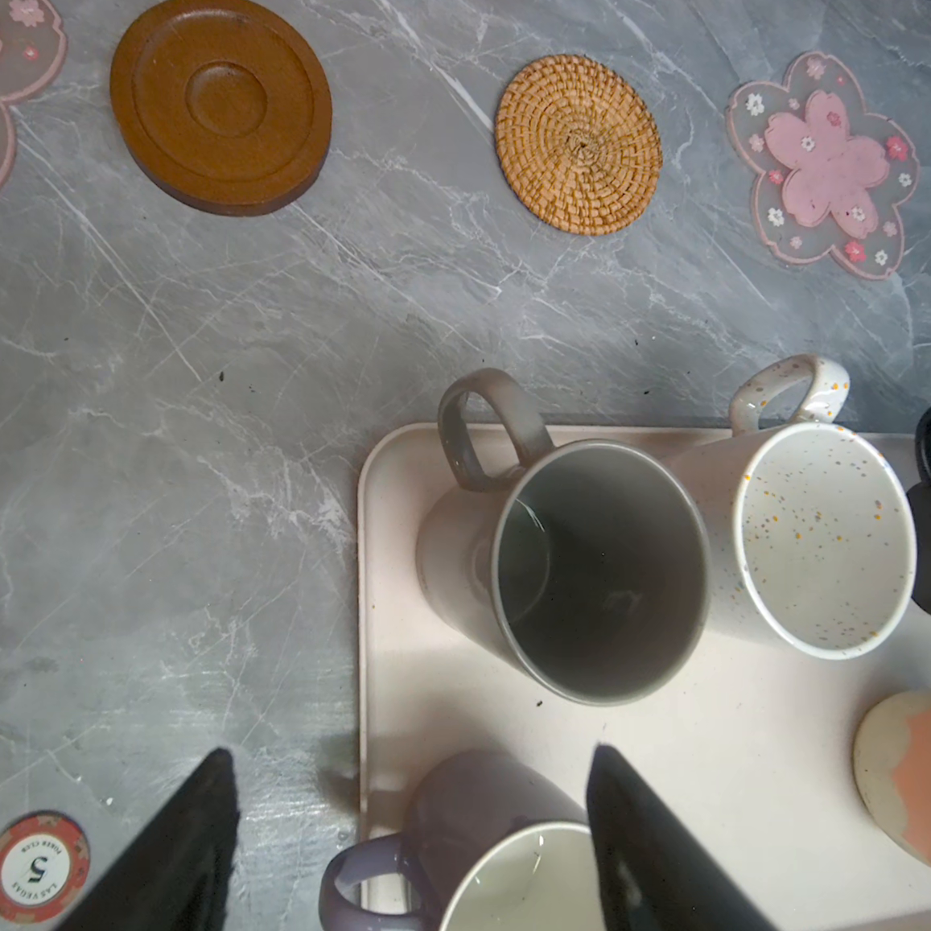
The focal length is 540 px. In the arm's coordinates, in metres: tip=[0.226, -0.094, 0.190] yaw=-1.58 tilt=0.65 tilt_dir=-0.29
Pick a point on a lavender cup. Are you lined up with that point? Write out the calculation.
Lavender cup: at (463, 801)
Spot straight below the gripper: (331, 639)
Offset right in the picture ~ 0.053 m
Offset up in the picture ~ -0.057 m
Picture right, in the arm's axes = (cos(yaw), sin(yaw)) = (cos(-1.58), sin(-1.58)) = (-0.009, -1.000)
Picture up, in the arm's axes = (-sin(yaw), cos(yaw)) = (1.000, -0.009)
Move = offset right * picture right + offset up * picture up = 0.053 * (-0.009, -1.000) + (-0.057) * (1.000, -0.009) = (-0.057, -0.052) m
Target = tip + move = (0.226, -0.094) + (-0.057, -0.052) = (0.169, -0.146) m
Length of the move = sqrt((-0.057)**2 + (-0.052)**2) = 0.077 m
Lined up (within 0.02 m)? 0.077 >= 0.02, so no
